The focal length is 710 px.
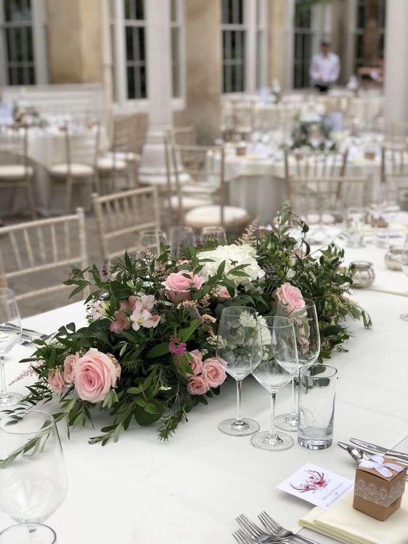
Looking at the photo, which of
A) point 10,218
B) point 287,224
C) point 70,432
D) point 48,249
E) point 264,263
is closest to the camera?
point 70,432

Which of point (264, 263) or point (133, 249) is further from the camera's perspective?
point (133, 249)

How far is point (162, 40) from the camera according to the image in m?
8.33

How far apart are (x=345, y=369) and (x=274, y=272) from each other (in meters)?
0.30

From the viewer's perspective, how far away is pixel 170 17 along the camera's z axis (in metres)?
11.7

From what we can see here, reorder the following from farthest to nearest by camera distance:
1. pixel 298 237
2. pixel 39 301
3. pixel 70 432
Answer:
pixel 39 301, pixel 298 237, pixel 70 432

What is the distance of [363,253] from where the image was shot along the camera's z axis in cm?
284

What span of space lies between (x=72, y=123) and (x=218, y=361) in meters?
7.17

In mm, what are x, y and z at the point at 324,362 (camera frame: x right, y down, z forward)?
(302, 229, 1798)

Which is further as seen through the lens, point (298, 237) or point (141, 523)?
point (298, 237)

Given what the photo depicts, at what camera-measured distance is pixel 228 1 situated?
1329cm

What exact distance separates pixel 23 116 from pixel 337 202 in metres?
5.38

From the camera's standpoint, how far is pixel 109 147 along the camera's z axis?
30.9 feet

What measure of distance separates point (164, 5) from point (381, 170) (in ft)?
13.5

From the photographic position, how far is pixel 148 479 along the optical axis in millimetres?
1276

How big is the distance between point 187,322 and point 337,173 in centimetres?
463

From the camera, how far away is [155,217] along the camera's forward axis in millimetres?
3674

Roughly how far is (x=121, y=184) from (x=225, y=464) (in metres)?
8.14

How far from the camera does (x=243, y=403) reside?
1.57 meters

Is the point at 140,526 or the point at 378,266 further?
the point at 378,266

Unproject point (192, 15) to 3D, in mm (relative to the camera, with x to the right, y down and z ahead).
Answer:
(-170, -3848, 10695)

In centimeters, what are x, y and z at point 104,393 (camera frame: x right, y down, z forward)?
(-20, 24, 142)

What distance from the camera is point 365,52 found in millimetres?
16609
